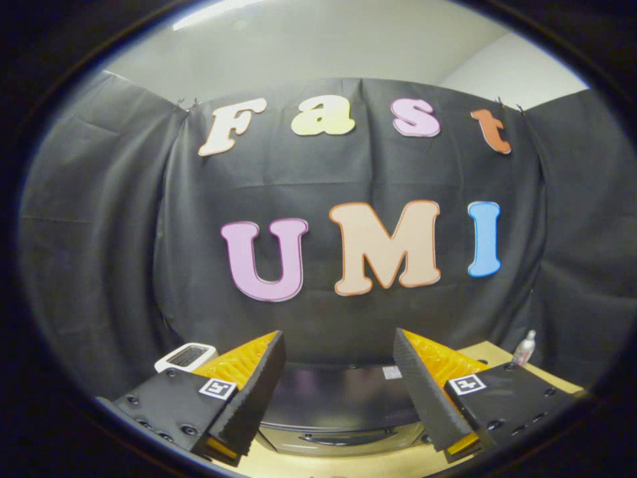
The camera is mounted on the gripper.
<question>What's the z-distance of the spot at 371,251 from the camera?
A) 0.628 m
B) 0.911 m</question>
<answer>A) 0.628 m</answer>
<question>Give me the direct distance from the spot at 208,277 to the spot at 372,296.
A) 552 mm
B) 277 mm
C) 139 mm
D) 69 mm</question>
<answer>A) 552 mm</answer>
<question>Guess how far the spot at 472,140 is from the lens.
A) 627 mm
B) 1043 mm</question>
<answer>A) 627 mm</answer>
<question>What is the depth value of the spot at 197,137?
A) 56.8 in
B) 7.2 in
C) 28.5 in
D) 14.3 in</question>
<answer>C) 28.5 in</answer>
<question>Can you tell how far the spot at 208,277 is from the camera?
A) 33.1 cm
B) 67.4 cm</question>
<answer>B) 67.4 cm</answer>
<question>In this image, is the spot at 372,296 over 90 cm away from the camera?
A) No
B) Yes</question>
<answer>A) No</answer>
